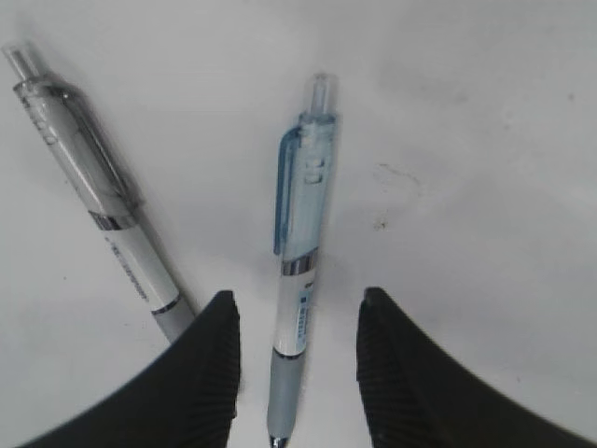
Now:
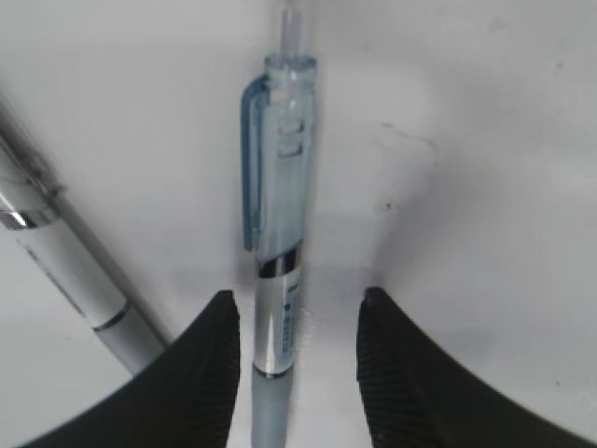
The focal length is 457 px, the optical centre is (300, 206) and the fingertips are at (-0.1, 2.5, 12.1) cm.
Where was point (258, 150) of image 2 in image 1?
[289, 179]
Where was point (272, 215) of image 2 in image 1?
[297, 226]
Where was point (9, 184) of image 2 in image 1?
[105, 196]
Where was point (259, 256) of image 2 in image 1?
[285, 258]
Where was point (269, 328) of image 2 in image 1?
[287, 317]
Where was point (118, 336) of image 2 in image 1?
[170, 319]
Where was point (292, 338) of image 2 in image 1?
[306, 326]
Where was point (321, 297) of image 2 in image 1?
[330, 295]
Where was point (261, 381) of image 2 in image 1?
[279, 361]
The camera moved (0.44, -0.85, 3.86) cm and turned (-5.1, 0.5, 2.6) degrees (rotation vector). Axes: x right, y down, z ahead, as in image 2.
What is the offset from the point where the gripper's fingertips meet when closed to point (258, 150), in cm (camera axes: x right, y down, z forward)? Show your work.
Same point in image 1: (289, 179)
Lens distortion: small
Corrected for the turn = (289, 179) rotated by (5.1, -0.5, -2.6) degrees = (283, 138)
Shift in x = 283 - 258 = 25 px
Pixels from centre = 283 - 300 = -17 px
Depth = (focal length * move right - pixels from centre * move ahead) / shift = (457 * 0.44 - (-17) * 3.86) / 25 = (201.08 - (-65.62)) / 25 = 266.7 / 25 = 10.7 cm
Right of the camera = (x - centre x) * depth / focal length = (258 - 300) * 10.7 / 457 = -1.0 cm
Down from the camera = (y - centre y) * depth / focal length = (150 - 206) * 10.7 / 457 = -1.3 cm
From the fingertips = (right, down, depth) - fingertips = (-1.0, -1.3, 10.7) - (-0.1, 2.5, 12.1) = (-0.9, -3.8, -1.4) cm
Would closing now pinch that exact spot? no
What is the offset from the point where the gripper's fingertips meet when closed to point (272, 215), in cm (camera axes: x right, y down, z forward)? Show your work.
Same point in image 1: (297, 226)
Lens distortion: small
Corrected for the turn = (297, 226) rotated by (5.1, -0.5, -2.6) degrees = (293, 186)
Shift in y = 186 - 215 = -29 px
Pixels from centre = 186 - 206 = -20 px
Depth = (focal length * move down - pixels from centre * move ahead) / shift = (457 * (-0.85) - (-20) * 3.86) / (-29) = (-388.45 - (-77.2)) / (-29) = -311.25 / (-29) = 10.7 cm
Right of the camera = (x - centre x) * depth / focal length = (272 - 300) * 10.7 / 457 = -0.7 cm
Down from the camera = (y - centre y) * depth / focal length = (215 - 206) * 10.7 / 457 = 0.2 cm
From the fingertips = (right, down, depth) - fingertips = (-0.7, 0.2, 10.7) - (-0.1, 2.5, 12.1) = (-0.6, -2.3, -1.4) cm
Would closing now pinch that exact spot? no
